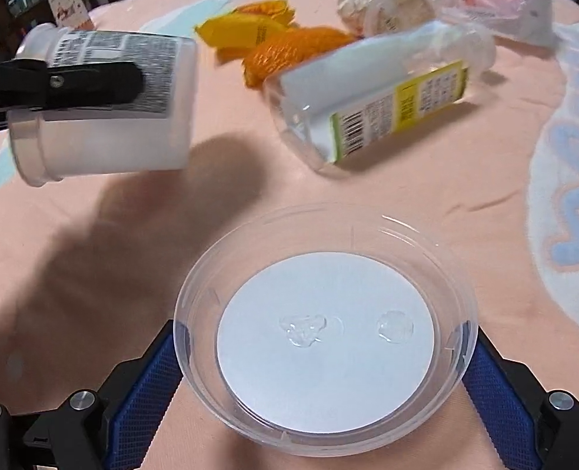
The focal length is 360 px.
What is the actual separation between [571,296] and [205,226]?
0.183m

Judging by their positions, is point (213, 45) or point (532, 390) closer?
point (532, 390)

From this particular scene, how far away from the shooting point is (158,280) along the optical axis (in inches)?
6.86

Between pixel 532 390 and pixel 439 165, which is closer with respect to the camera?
pixel 532 390

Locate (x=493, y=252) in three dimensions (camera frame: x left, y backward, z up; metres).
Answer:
(-0.091, -0.145, -0.009)

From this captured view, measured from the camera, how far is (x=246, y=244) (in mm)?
146

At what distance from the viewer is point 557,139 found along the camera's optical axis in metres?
0.176

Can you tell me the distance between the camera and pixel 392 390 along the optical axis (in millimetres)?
103

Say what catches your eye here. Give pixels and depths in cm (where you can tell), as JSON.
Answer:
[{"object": "round table", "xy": [495, 211], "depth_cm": 15.7}, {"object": "clear bottle", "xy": [378, 94]}, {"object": "clear round lid", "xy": [325, 329]}]

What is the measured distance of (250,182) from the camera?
201mm

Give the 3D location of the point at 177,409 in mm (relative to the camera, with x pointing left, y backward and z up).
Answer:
(48, -133, -72)

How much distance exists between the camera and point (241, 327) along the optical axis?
125 mm

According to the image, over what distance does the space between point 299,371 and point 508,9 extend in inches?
12.21

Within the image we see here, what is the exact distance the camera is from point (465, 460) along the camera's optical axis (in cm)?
9.9

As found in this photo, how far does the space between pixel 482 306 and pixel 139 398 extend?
12.9cm

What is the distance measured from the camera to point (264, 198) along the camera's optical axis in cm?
19.1

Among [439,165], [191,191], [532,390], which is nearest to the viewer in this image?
[532,390]

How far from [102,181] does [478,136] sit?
0.835 feet
